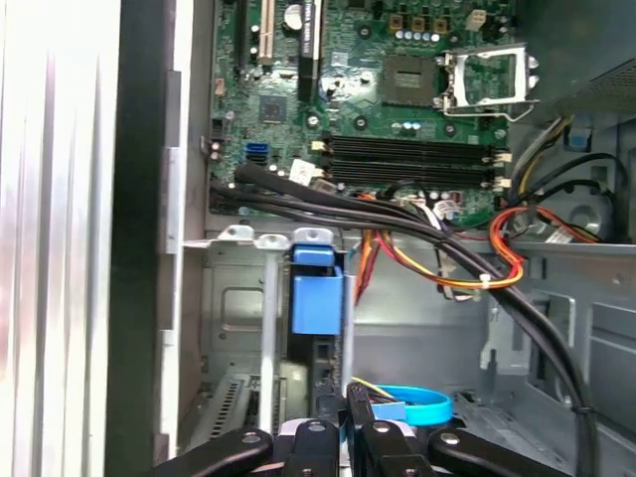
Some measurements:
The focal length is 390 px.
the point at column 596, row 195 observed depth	34.3 cm.
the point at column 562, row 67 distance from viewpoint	27.5 cm.
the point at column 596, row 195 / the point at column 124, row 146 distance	37.4 cm.
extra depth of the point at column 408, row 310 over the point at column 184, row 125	17.9 cm.
